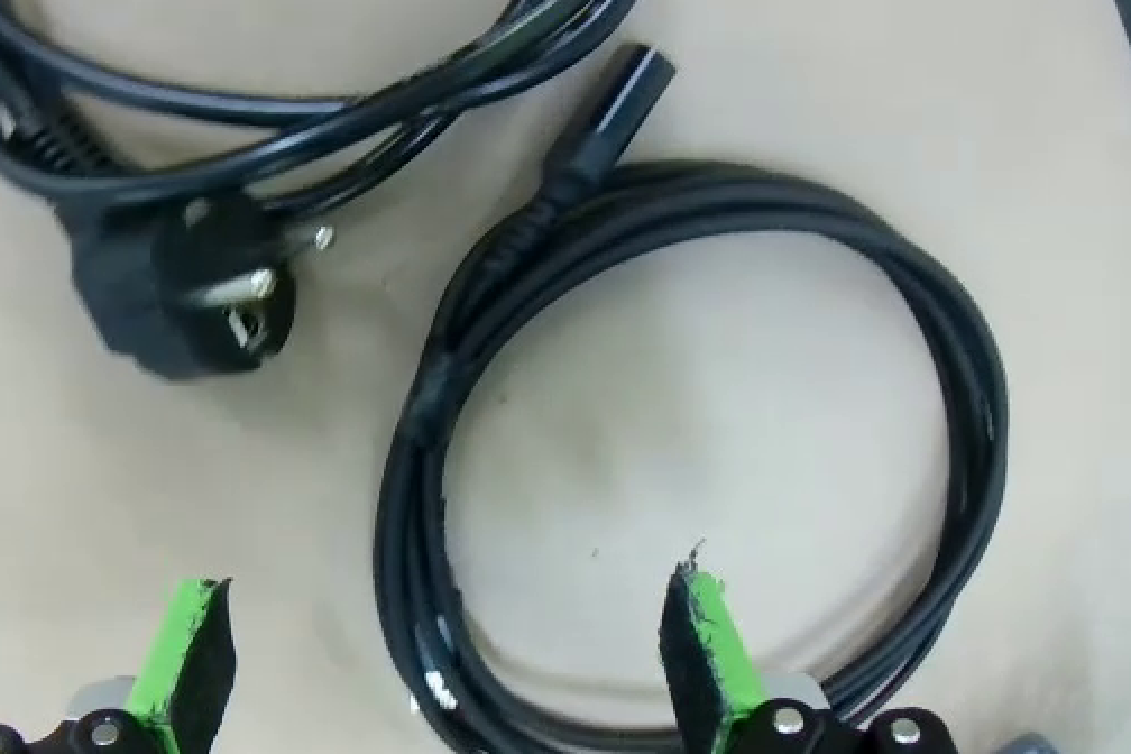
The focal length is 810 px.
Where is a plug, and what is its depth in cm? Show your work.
Position in the image: (182, 283)
Edge pixels: (194, 201), (210, 373)
Span in the image = √((210 - 194)² + (373 - 201)²) = 173 px
Real span ≈ 3.3 cm
Distance = focal length × real span / span in the image = 810 × 3.3 / 173 = 15.5 cm
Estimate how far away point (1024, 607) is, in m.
0.211
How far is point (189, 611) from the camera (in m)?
0.124
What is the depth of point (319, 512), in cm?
18.9
